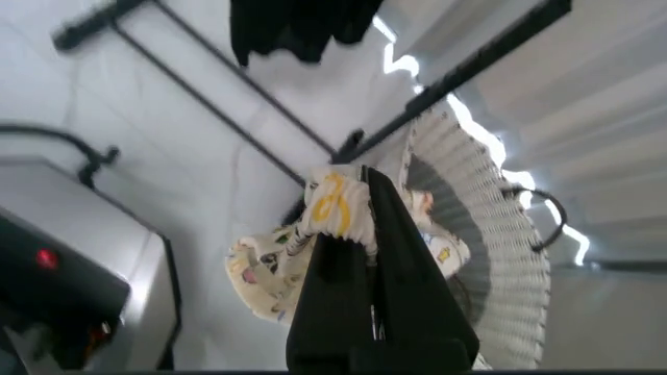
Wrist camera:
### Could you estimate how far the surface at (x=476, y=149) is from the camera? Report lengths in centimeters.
That's 71.2 centimeters.

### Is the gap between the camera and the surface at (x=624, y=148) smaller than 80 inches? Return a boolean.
true

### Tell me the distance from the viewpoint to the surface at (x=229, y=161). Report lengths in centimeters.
Somewhere near 93.6 centimeters.

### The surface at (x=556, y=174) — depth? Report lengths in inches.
51.4 inches or so.

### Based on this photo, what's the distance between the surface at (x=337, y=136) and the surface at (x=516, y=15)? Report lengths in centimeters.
They're about 63.3 centimeters apart.

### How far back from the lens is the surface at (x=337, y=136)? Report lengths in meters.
I'd say 1.094 meters.

